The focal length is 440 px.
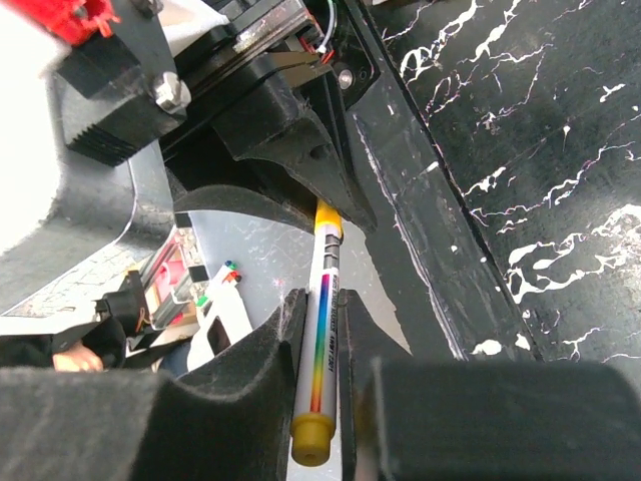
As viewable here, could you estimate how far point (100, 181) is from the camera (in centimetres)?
6.6

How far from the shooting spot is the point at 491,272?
35.7 centimetres

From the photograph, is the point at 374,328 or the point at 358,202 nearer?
the point at 374,328

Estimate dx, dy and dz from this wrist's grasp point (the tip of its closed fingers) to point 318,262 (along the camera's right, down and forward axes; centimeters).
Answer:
(-0.1, -1.2, 0.4)

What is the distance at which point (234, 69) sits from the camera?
0.11 metres

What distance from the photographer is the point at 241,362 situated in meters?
0.08

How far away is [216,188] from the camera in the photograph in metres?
0.14

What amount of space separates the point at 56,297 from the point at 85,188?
0.097ft

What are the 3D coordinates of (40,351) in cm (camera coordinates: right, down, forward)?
(-53.1, 21.1, 84.6)

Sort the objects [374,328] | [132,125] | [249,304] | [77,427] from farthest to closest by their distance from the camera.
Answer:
[249,304], [374,328], [132,125], [77,427]

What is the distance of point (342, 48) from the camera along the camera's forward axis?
1.531 feet

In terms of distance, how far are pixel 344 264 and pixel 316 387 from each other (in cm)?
40.1

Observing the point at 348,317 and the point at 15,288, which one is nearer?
the point at 15,288

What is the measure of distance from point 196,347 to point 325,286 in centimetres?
72.7

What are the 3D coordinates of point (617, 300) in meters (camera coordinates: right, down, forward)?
(0.203, 0.041, 0.284)

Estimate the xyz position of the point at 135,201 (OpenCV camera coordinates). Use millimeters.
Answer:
(-30, -6, 71)

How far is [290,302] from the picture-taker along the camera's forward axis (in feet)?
0.40

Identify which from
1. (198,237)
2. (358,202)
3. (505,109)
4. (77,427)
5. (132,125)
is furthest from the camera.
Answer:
(198,237)

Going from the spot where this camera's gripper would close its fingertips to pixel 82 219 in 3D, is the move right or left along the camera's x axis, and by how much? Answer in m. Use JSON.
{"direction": "left", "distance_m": 0.035}

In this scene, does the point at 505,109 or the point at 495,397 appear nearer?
the point at 495,397

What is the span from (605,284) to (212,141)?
0.28m

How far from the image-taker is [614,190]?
0.28 m

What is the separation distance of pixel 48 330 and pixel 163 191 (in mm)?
925

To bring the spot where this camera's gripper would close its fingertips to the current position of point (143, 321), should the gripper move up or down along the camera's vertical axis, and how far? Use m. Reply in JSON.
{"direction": "down", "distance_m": 0.154}

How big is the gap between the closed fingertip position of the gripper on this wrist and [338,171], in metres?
0.05

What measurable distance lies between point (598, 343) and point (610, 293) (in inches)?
1.48

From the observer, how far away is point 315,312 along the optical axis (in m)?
0.12
